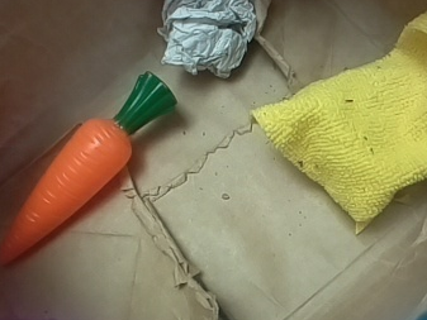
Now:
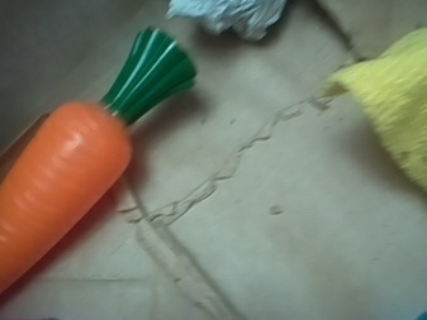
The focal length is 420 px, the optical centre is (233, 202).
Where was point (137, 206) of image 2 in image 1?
[134, 188]
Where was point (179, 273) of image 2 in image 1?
[155, 232]
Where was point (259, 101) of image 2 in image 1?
[223, 121]
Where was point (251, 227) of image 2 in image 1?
[208, 206]
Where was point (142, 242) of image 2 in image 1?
[134, 211]
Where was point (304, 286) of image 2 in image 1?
[237, 248]
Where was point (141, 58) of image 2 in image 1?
[140, 92]
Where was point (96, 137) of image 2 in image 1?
[108, 141]
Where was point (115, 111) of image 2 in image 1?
[122, 126]
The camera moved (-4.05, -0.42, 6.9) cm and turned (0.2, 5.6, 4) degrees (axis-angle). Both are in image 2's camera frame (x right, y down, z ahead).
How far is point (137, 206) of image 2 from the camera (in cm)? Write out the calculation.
In image 1: (134, 188)
Lens distortion: small
With the camera's turn undone = (134, 188) rotated by (-0.2, -5.6, -4) degrees = (89, 198)
Shift in x = 89 - 137 = -48 px
Pixels from centre = 89 - 233 = -144 px
Depth = (focal length * move right - pixels from centre * move ahead) / shift = (420 * (-4.05) - (-144) * 6.9) / (-48) = (-1701 - (-993.6)) / (-48) = -707.4 / (-48) = 14.7 cm
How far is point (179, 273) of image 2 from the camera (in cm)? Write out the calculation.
In image 1: (155, 232)
Lens distortion: small
With the camera's turn undone = (155, 232) rotated by (-0.2, -5.6, -4) degrees = (114, 241)
Shift in x = 114 - 179 = -65 px
Pixels from centre = 114 - 233 = -119 px
Depth = (focal length * move right - pixels from centre * move ahead) / shift = (420 * (-4.05) - (-119) * 6.9) / (-65) = (-1701 - (-821.1)) / (-65) = -879.9 / (-65) = 13.5 cm
